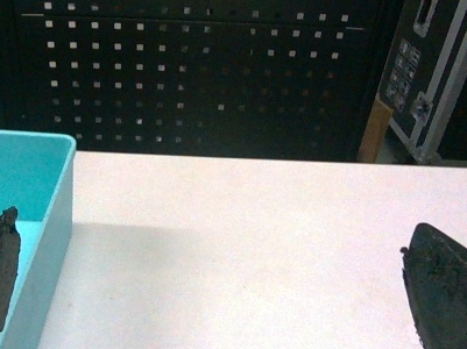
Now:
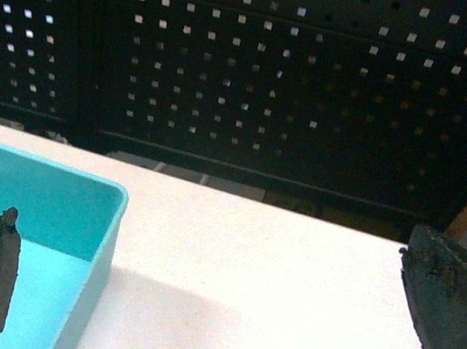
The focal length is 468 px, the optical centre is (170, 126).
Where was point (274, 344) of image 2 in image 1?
[222, 246]
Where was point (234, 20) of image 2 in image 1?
[134, 29]
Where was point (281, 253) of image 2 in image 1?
[213, 185]
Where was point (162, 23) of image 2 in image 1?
[72, 44]
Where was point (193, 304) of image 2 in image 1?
[150, 234]
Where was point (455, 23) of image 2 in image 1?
out of view
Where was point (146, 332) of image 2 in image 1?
[115, 261]
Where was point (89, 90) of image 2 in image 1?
[16, 121]
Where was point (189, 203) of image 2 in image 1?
[128, 167]
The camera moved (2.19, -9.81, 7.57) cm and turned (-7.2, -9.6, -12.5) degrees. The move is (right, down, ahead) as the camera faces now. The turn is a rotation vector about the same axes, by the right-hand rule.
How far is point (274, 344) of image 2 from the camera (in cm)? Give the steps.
In image 1: (222, 246)
Lens distortion: small
Corrected for the turn = (222, 246) rotated by (7.2, 9.6, 12.5) degrees = (279, 205)
Shift in y = 205 - 344 = -139 px
Pixels from centre = 205 - 126 = 79 px
Depth = (focal length * move down - pixels from centre * move ahead) / shift = (468 * (-9.81) - 79 * 7.57) / (-139) = (-4591.08 - 598.03) / (-139) = -5189.11 / (-139) = 37.3 cm
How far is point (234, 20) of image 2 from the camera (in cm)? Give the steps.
In image 1: (134, 29)
Lens distortion: small
Corrected for the turn = (134, 29) rotated by (7.2, 9.6, 12.5) degrees = (242, -32)
Shift in y = -32 - 20 = -52 px
Pixels from centre = -32 - 126 = -158 px
Depth = (focal length * move down - pixels from centre * move ahead) / shift = (468 * (-9.81) - (-158) * 7.57) / (-52) = (-4591.08 - (-1196.06)) / (-52) = -3395.02 / (-52) = 65.3 cm
